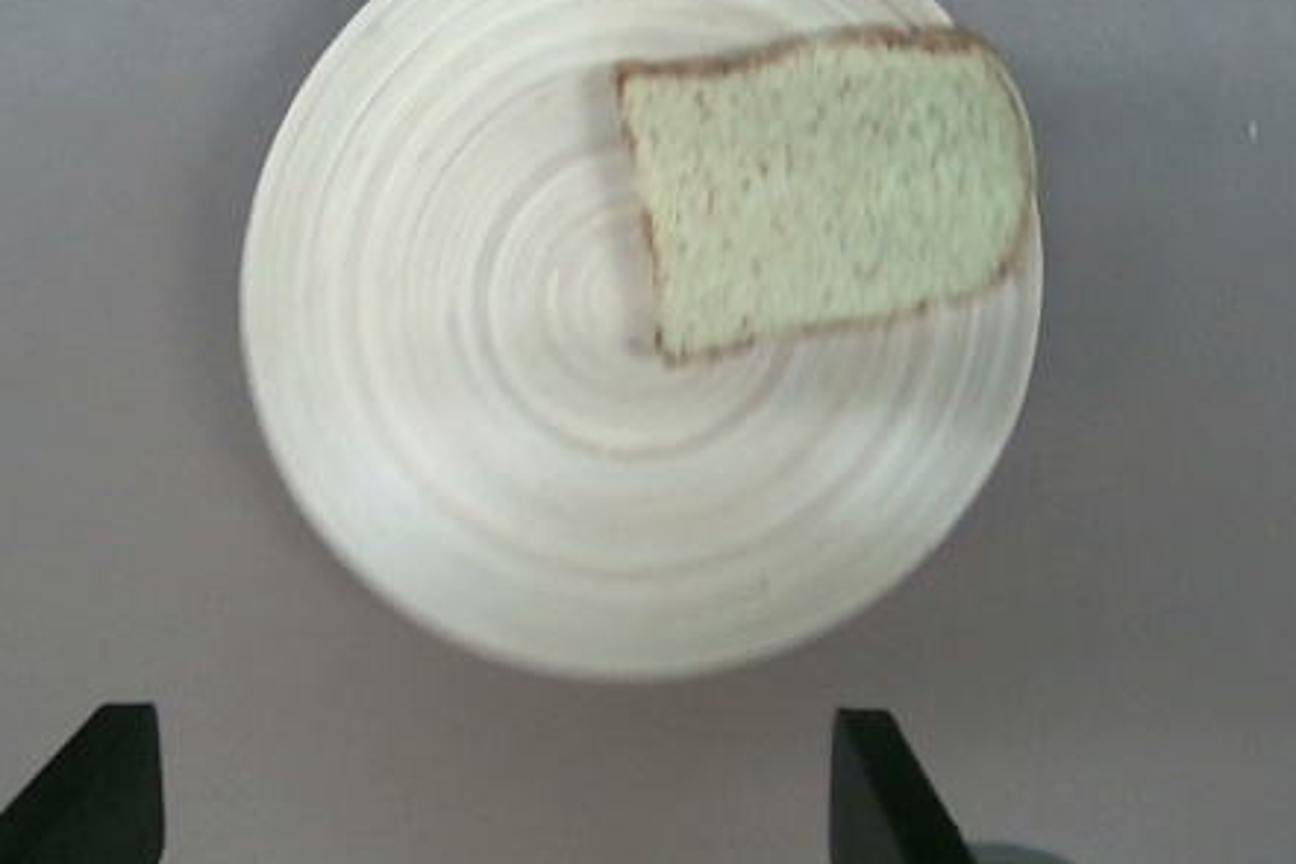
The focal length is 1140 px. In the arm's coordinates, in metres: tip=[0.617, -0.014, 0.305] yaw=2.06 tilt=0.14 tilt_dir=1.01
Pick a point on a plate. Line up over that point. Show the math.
Plate: pixel (474, 395)
Spot straight below the gripper: (487, 345)
Error right in the image ≈ -0.005 m
Error up in the image ≈ -0.020 m
Image right, in the arm's axes = (cos(yaw), sin(yaw)) = (cos(2.06), sin(2.06)) = (-0.470, 0.883)
Image up, in the arm's axes = (-sin(yaw), cos(yaw)) = (-0.883, -0.470)
Move = error right · image right + error up · image up = -0.005 · (-0.470, 0.883) + (-0.020) · (-0.883, -0.470) = (0.020, 0.005) m
Target = tip + move = (0.617, -0.014) + (0.020, 0.005) = (0.637, -0.009) m
Distance to move = √(0.020² + 0.005²) = 0.021 m
Already lined up (within 0.02 m)? 0.021 ≥ 0.02, so no
